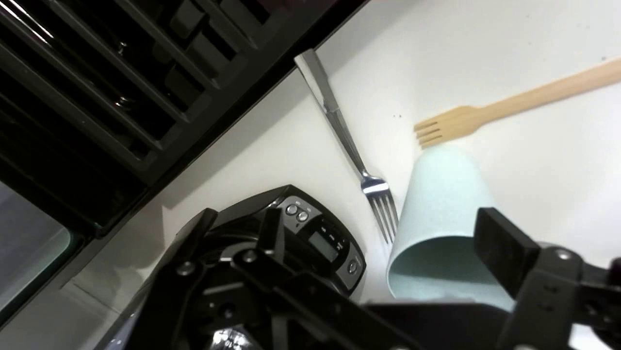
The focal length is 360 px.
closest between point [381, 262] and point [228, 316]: Point [228, 316].
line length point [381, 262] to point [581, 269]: 33 cm.
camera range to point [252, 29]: 27 cm.
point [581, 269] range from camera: 11 cm.
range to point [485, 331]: 9 cm.
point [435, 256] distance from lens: 30 cm.
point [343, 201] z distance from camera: 38 cm.
